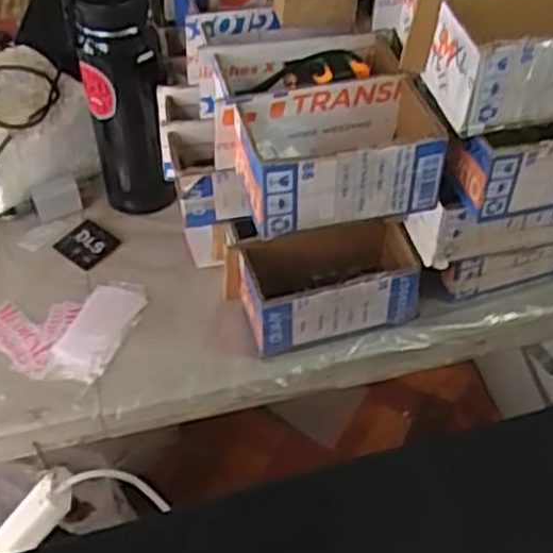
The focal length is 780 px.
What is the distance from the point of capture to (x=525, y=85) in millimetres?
565

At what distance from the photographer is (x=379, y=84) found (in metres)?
0.663

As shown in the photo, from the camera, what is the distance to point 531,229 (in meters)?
0.711

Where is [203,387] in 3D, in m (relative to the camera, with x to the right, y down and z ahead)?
(-0.067, 0.103, 0.740)

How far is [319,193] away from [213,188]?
0.514 feet

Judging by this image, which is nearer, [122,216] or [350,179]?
[350,179]

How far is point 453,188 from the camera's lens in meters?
0.656

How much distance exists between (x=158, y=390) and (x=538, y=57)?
440mm

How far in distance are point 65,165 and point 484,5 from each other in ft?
1.738

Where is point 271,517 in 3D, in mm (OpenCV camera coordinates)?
(-2, 150, 500)

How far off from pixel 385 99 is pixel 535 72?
15.4 centimetres

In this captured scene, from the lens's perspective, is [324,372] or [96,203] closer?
[324,372]

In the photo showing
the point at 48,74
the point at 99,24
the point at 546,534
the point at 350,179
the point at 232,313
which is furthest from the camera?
the point at 48,74

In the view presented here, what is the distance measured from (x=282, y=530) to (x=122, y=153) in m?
0.570

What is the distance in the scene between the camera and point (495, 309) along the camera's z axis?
801mm

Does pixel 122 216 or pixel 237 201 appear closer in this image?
pixel 237 201

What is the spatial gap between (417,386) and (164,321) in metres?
0.937

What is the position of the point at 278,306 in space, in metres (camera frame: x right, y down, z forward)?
(0.002, 0.027, 0.707)

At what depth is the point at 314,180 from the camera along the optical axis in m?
0.595

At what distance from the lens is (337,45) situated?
28.17 inches

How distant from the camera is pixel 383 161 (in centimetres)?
59.8

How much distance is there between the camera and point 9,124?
2.724 feet

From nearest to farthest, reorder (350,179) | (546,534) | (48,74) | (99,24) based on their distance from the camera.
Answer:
1. (546,534)
2. (350,179)
3. (99,24)
4. (48,74)
